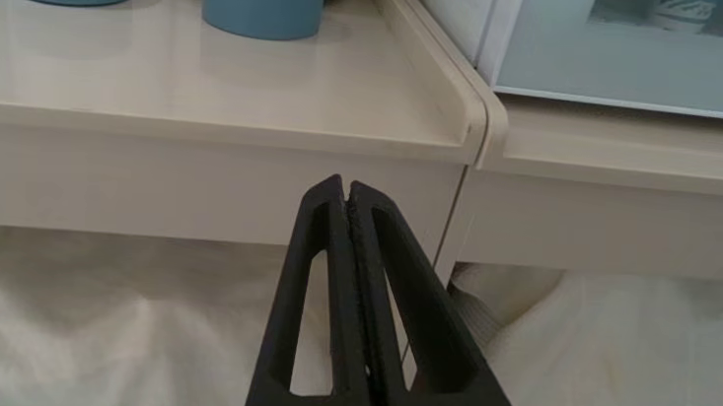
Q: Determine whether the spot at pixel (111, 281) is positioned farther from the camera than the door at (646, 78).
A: yes
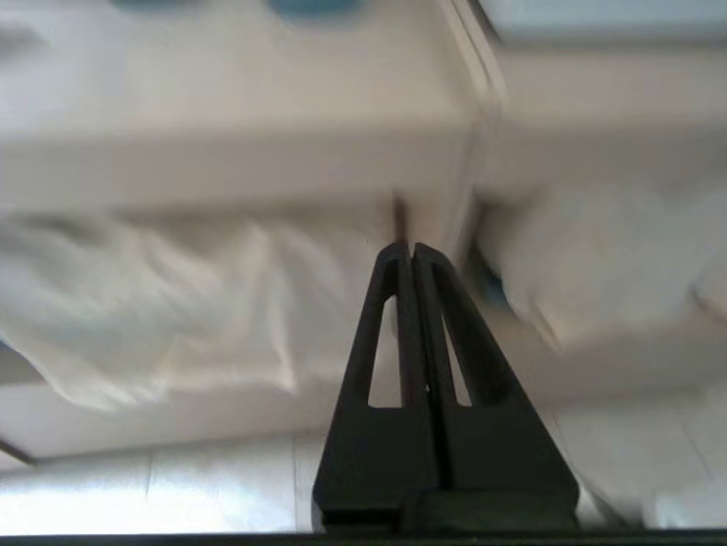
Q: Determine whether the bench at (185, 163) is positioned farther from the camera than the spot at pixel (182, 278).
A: no
